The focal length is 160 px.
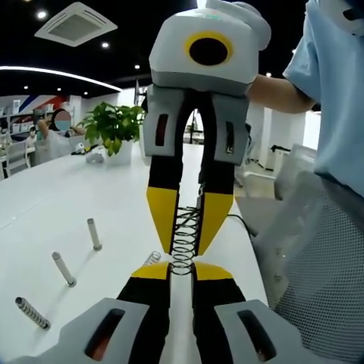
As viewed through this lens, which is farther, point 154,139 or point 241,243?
point 241,243

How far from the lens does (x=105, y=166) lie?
742mm

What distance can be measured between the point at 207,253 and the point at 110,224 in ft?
0.666

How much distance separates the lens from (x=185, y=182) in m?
0.566

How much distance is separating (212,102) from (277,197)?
1271mm

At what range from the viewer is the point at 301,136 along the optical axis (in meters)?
3.408

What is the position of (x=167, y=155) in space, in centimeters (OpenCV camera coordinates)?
(-1.0, -1.8, 10.7)

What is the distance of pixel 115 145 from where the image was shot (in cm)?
68.0

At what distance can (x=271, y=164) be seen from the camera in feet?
12.692

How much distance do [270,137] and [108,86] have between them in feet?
18.444

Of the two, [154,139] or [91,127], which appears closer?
[154,139]

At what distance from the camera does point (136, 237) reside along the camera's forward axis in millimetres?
271

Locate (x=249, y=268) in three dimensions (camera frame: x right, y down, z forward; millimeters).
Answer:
(106, 135, 209)

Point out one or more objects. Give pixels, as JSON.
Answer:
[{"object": "spare spring", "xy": [152, 259]}]

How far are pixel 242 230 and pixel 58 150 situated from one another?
1563 mm

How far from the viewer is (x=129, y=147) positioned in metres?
0.756

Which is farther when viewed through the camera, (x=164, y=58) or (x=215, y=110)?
(x=215, y=110)

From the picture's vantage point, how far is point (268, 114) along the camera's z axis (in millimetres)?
3621
